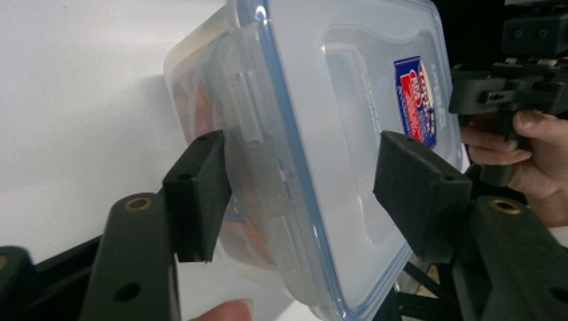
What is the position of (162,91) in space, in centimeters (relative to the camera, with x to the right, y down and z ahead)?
(-5.8, -3.3, 13.9)

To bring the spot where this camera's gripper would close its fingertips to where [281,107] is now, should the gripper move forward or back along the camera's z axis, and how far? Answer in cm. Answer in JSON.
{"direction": "back", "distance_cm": 3.0}

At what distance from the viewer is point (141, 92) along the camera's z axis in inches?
5.20

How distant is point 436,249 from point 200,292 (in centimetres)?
10.6

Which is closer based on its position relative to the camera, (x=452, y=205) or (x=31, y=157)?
(x=452, y=205)

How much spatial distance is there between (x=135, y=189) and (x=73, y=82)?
4.9cm

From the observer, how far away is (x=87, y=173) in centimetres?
11.3

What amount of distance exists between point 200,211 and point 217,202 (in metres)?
0.014

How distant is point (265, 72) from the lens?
75 mm

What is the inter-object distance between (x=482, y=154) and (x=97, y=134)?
281mm

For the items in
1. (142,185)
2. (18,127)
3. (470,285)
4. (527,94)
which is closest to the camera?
(470,285)

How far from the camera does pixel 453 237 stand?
76mm

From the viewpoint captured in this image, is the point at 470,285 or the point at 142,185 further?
the point at 142,185

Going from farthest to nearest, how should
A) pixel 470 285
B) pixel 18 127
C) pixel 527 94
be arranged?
pixel 527 94
pixel 18 127
pixel 470 285

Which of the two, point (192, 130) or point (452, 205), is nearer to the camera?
point (452, 205)

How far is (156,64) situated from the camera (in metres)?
0.139

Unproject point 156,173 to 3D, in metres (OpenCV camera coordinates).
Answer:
(-0.058, 0.006, 0.131)

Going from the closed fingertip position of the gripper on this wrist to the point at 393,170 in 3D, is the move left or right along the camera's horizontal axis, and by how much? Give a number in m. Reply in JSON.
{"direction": "right", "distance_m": 0.031}

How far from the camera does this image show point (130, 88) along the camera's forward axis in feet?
0.423

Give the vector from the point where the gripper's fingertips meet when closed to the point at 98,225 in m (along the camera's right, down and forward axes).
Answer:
(-0.077, 0.030, 0.005)

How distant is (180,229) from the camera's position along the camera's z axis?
0.073 m

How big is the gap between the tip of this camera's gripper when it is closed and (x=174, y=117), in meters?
0.069

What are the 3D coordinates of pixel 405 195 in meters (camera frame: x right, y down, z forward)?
(0.037, 0.011, 0.089)

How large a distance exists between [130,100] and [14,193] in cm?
5.4

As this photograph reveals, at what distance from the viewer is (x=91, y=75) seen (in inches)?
4.69

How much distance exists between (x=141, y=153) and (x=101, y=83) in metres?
0.033

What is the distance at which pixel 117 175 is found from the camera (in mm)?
120
